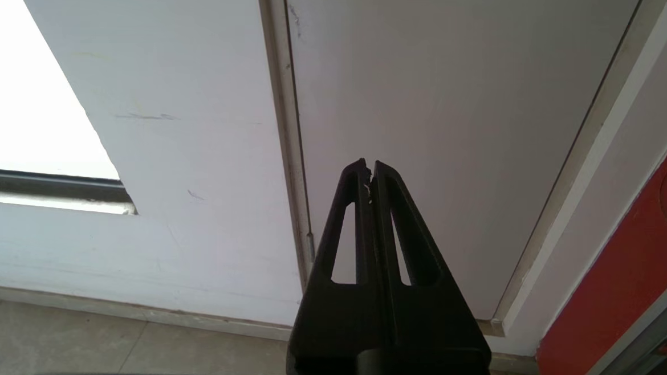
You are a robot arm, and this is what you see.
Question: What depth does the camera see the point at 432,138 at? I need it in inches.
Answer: About 27 inches.

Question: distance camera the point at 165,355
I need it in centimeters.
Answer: About 123 centimeters.

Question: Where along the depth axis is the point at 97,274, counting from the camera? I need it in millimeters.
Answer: About 1195 millimeters.

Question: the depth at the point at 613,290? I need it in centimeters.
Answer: About 71 centimeters.

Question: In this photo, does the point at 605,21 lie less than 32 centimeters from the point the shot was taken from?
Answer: No.

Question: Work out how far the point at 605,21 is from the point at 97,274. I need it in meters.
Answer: About 1.42 meters.

